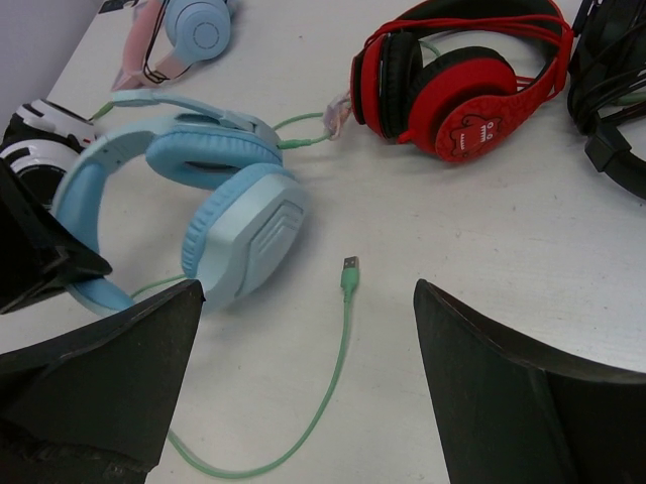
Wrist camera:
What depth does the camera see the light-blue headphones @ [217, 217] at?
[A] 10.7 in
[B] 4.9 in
[A] 10.7 in
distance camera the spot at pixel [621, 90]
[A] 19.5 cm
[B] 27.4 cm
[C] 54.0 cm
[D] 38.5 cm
[B] 27.4 cm
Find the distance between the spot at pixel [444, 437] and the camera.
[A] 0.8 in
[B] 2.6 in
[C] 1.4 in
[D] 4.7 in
[D] 4.7 in
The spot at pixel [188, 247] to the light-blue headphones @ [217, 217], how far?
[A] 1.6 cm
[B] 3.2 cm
[B] 3.2 cm
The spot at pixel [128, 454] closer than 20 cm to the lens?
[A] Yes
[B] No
[A] Yes
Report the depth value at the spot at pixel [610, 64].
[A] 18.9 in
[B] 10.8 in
[B] 10.8 in
